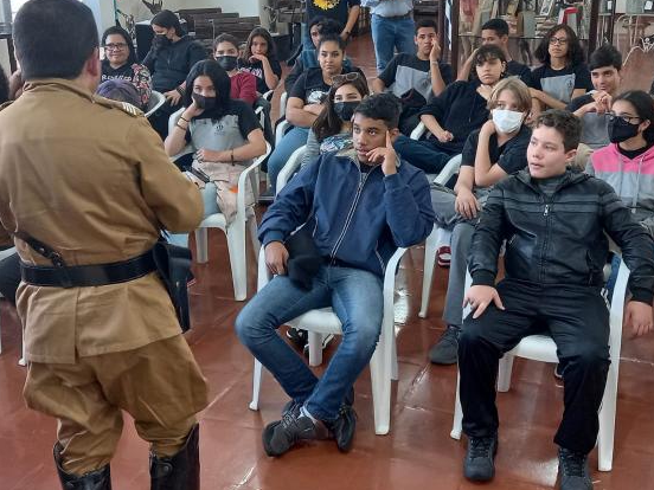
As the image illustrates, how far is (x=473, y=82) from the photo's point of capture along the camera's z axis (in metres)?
4.12

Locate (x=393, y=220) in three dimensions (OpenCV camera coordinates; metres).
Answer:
(0.23, -0.08, 2.76)

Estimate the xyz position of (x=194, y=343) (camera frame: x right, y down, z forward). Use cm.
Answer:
(-55, 41, 341)

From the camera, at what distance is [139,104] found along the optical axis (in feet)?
14.0

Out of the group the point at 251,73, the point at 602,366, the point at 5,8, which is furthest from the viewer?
the point at 5,8

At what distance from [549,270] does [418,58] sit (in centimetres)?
242

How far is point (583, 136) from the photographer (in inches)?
155

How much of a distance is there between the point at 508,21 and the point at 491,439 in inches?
148

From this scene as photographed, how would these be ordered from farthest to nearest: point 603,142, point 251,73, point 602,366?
point 251,73 → point 603,142 → point 602,366

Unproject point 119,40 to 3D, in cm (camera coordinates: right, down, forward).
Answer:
(-118, -116, 460)

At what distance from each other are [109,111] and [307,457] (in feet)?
4.58

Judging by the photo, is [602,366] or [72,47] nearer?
[72,47]

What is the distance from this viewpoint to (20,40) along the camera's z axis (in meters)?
1.67

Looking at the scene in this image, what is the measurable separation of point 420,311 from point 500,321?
1154 mm

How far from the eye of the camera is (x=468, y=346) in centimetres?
246

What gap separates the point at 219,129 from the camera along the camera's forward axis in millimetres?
4004

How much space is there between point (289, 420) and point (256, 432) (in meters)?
0.19

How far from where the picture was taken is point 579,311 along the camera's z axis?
2.46 m

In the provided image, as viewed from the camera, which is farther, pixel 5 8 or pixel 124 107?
pixel 5 8

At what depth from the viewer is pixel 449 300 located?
3178mm

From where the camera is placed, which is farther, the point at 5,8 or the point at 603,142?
the point at 5,8

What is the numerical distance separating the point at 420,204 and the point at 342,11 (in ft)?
12.7

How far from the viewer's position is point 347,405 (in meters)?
2.77
